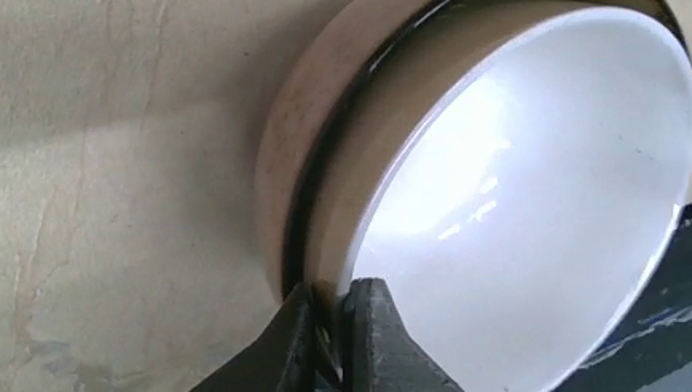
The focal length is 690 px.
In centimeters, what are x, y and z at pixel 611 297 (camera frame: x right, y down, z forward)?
(7.9, 3.0, 20.1)

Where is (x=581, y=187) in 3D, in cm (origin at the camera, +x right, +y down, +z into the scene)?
(7.2, -0.3, 20.5)

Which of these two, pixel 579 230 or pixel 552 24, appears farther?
pixel 579 230

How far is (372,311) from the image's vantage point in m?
0.124

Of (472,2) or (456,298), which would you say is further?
(456,298)

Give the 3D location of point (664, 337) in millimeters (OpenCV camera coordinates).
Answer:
(182, 80, 383)

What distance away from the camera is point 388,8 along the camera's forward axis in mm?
154

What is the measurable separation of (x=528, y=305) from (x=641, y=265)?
0.116 feet

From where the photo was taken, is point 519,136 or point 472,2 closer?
point 472,2

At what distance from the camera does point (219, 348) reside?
23.6cm

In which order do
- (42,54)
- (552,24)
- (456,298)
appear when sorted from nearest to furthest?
(552,24)
(42,54)
(456,298)

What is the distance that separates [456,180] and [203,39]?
8.7 centimetres

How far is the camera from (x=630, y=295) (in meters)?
0.199

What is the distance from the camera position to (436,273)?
0.695 ft

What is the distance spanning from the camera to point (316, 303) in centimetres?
13.7

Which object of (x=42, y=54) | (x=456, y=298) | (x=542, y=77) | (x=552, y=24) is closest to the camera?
(x=552, y=24)

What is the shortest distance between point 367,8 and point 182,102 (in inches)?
2.34

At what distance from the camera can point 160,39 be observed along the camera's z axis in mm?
179

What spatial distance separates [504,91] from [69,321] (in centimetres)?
14.3

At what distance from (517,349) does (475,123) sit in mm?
69

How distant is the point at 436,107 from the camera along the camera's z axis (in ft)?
0.423

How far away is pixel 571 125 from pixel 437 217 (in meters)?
0.049

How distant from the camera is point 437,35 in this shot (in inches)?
5.64
